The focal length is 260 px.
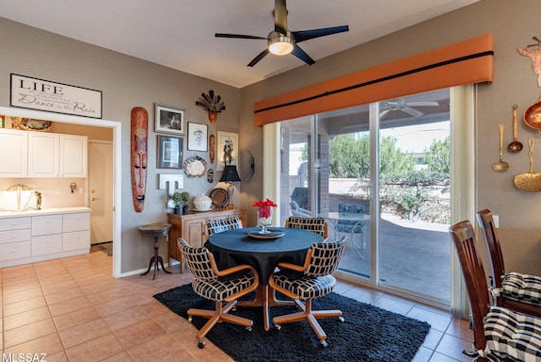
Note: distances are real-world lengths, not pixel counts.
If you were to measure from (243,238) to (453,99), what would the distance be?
8.37 ft

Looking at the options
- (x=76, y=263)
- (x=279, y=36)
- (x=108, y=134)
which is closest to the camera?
(x=279, y=36)

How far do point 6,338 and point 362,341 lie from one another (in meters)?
3.03

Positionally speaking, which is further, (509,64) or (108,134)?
(108,134)

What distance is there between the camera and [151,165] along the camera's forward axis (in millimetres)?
3916

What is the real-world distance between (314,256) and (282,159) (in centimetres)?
255

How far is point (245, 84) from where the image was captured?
15.8ft

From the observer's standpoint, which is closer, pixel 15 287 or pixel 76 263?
pixel 15 287

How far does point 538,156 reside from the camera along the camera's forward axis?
2265mm

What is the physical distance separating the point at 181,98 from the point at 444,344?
173 inches

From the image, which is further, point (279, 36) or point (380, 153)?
point (380, 153)

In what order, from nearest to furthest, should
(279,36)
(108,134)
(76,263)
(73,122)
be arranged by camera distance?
1. (279,36)
2. (73,122)
3. (76,263)
4. (108,134)

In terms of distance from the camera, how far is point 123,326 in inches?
97.0

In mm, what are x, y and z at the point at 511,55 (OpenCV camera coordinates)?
(2142, -1121, 2370)

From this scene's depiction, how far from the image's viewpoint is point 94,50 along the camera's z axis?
132 inches

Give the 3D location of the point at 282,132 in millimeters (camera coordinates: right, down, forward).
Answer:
(203, -829, 4479)

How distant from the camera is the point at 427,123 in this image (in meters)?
3.00

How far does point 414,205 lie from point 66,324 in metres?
3.81

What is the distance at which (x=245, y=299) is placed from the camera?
300cm

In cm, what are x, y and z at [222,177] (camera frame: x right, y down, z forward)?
(-83, -6, 452)

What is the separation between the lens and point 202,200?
4.16m

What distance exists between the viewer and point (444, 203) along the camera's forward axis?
2.90m

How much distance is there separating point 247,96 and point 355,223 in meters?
2.93
